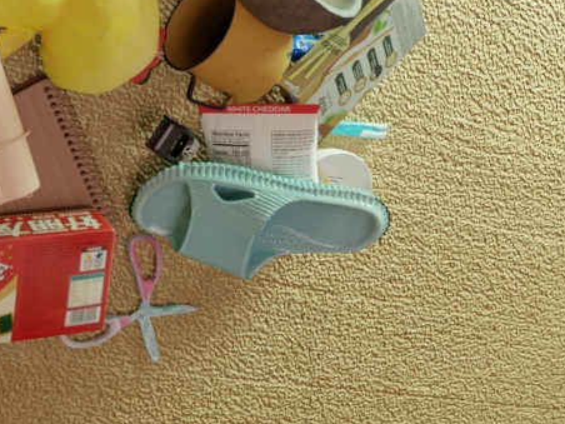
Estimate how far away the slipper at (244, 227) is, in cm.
119.4
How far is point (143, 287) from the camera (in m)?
1.242
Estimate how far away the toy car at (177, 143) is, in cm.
118.2
